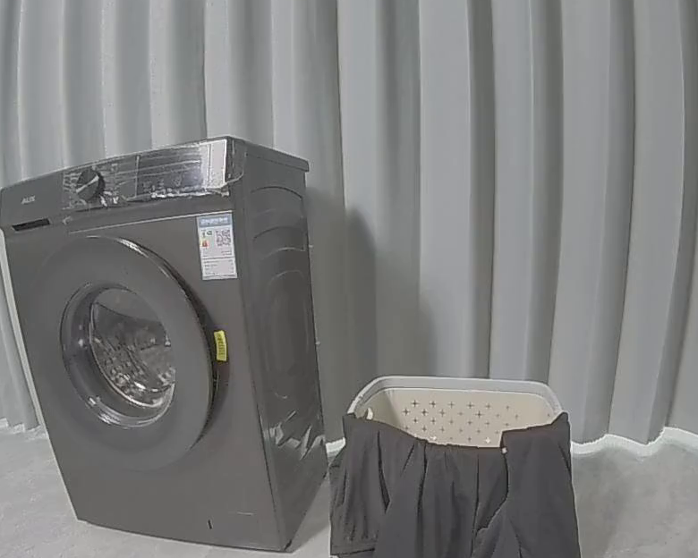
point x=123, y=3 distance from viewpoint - 1.360 m
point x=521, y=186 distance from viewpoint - 1.205 m
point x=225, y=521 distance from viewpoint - 0.903 m
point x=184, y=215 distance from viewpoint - 0.819 m
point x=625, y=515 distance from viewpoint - 0.891 m
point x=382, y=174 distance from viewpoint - 1.258 m
